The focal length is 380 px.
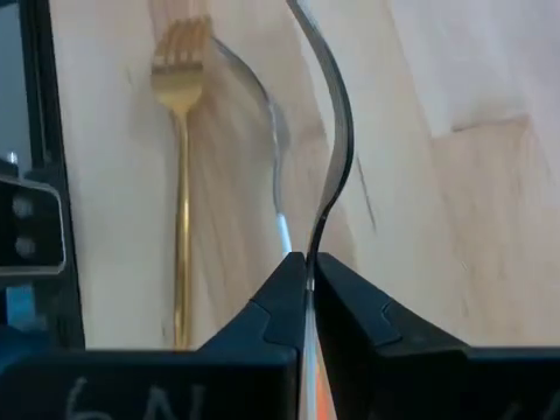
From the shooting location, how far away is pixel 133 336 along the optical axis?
18.4 centimetres

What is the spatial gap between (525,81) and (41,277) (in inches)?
9.24

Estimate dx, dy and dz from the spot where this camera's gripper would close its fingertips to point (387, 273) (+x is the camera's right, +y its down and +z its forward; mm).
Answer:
(37, 10, 57)

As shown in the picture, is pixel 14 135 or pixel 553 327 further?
pixel 14 135

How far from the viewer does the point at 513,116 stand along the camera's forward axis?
166 mm

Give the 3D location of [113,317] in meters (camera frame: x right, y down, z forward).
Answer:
(-0.082, 0.053, 0.187)

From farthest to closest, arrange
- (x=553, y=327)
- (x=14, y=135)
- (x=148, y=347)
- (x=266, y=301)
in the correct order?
1. (x=14, y=135)
2. (x=148, y=347)
3. (x=553, y=327)
4. (x=266, y=301)

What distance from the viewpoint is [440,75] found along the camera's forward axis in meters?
0.175

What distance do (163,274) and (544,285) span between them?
16.8 cm

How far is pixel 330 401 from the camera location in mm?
162

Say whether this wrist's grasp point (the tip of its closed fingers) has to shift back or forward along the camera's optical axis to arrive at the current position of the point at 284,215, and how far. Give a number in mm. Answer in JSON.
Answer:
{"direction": "forward", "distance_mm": 70}

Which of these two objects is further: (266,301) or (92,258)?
(92,258)

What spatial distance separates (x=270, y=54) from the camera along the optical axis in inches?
7.60

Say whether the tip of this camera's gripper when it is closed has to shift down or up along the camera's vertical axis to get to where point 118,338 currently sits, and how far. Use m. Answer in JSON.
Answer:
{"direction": "down", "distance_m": 0.045}

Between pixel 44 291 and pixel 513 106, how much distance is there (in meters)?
0.241

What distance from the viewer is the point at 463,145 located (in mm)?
168

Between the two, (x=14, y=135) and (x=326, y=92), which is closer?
(x=326, y=92)

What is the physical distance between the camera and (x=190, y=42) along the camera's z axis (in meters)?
0.194

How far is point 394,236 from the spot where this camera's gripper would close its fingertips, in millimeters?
72

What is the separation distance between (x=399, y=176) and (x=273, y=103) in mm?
71

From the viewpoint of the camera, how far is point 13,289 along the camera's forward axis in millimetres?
194

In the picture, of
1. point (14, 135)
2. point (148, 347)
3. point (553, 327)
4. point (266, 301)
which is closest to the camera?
point (266, 301)

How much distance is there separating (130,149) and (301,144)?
91mm

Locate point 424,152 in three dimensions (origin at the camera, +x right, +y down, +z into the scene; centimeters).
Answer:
(6.5, -2.6, 17.1)

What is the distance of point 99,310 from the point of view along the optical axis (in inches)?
7.44

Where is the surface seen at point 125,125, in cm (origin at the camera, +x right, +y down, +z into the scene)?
(-8.3, -4.5, 20.3)

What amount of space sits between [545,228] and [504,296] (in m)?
0.034
